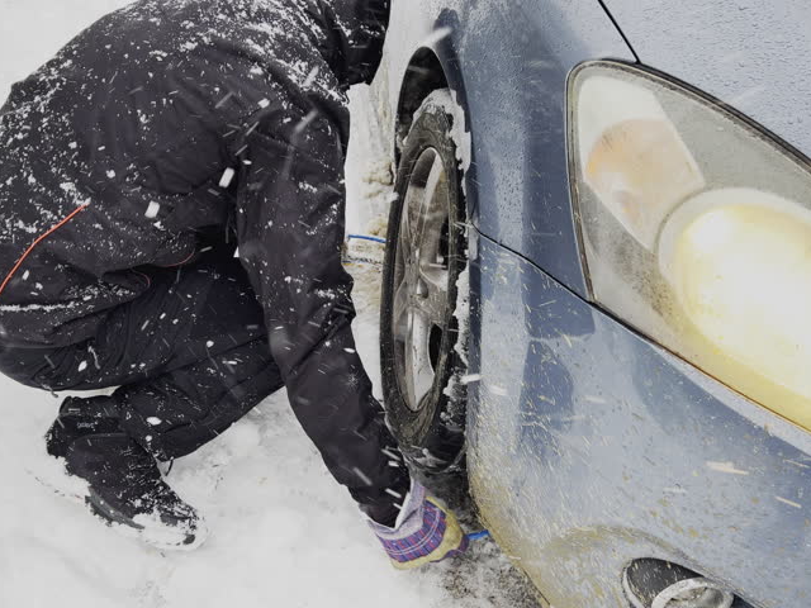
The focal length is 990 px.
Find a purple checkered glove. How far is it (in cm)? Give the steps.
Position in the image: (421, 532)
Edges: (379, 541), (458, 523)
Size in the image = sqrt((458 - 379)^2 + (541 - 523)^2) = 81 px
True size ≈ 12.4 cm
Distance = focal length * true size / size in the image = 990 * 12.4 / 81 = 151.6 cm
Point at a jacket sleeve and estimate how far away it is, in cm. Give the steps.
Position in the image: (313, 293)
Edges: (271, 107), (363, 506)
Size in the image = sqrt((363 - 271)^2 + (506 - 107)^2) = 409 px
True size ≈ 57.9 cm
Distance = focal length * true size / size in the image = 990 * 57.9 / 409 = 140.1 cm
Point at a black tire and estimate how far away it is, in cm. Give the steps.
Position in the image: (437, 405)
Edges: (426, 470), (434, 94)
Size in the image = sqrt((434 - 426)^2 + (470 - 94)^2) = 376 px
True size ≈ 57.5 cm
Distance = focal length * true size / size in the image = 990 * 57.5 / 376 = 151.4 cm
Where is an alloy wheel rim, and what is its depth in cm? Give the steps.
Position in the image: (422, 280)
Edges: (415, 409), (430, 148)
Size in the image = sqrt((430 - 415)^2 + (409 - 148)^2) = 261 px
True size ≈ 44.4 cm
Distance = focal length * true size / size in the image = 990 * 44.4 / 261 = 168.4 cm
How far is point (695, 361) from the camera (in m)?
1.02
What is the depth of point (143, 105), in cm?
139.0
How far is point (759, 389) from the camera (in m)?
0.99
